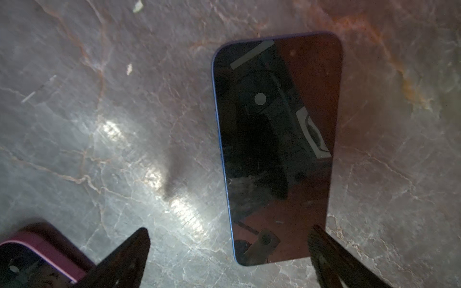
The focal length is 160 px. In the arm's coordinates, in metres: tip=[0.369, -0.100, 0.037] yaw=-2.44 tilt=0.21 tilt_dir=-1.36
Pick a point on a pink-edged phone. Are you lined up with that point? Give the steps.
Pink-edged phone: at (56, 270)
Spot straight below the gripper: (226, 214)
Error right in the picture ≈ -0.118 m
Error up in the picture ≈ -0.034 m
Picture right, in the arm's axes = (cos(yaw), sin(yaw)) = (cos(-2.44), sin(-2.44)) = (-0.764, -0.645)
Picture up, in the arm's axes = (-sin(yaw), cos(yaw)) = (0.645, -0.764)
Move = error right × picture right + error up × picture up = -0.118 × (-0.764, -0.645) + (-0.034) × (0.645, -0.764) = (0.068, 0.102) m
Goal = tip + move = (0.369, -0.100) + (0.068, 0.102) = (0.437, 0.002) m
Length of the move = √(0.068² + 0.102²) = 0.123 m
Lined up (within 0.02 m)? 0.123 ≥ 0.02, so no
